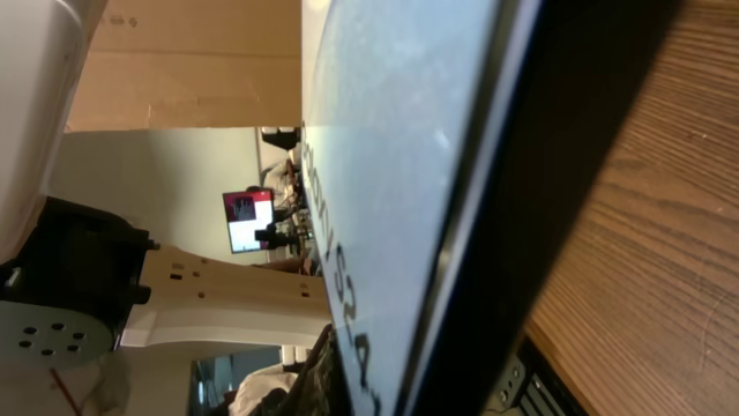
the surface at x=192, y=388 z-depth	3.88 m
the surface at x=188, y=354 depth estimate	3.96 m
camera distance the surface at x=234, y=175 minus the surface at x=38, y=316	3.58 m
